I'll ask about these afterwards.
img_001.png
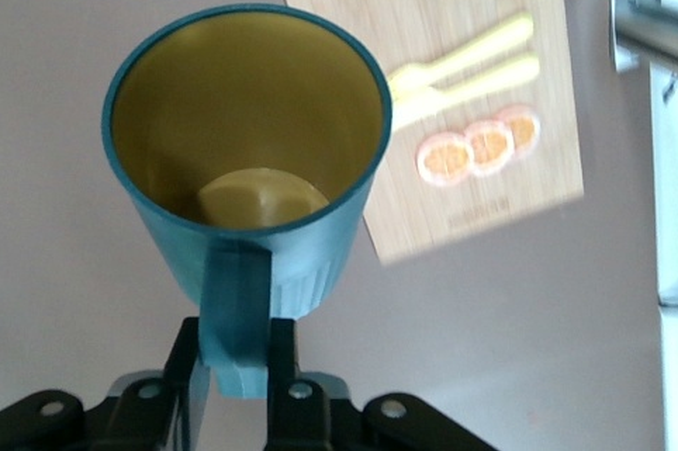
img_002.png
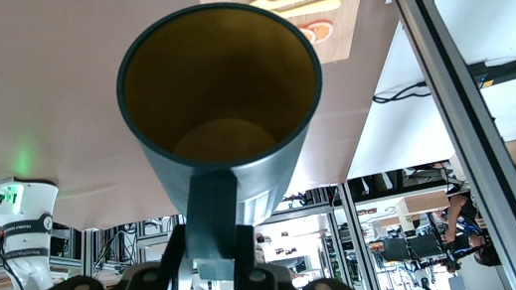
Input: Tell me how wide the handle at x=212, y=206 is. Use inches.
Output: 0.7 in.
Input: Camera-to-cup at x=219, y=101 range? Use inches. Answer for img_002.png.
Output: 9.0 in.
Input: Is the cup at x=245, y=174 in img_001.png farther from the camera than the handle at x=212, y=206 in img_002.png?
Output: Yes.
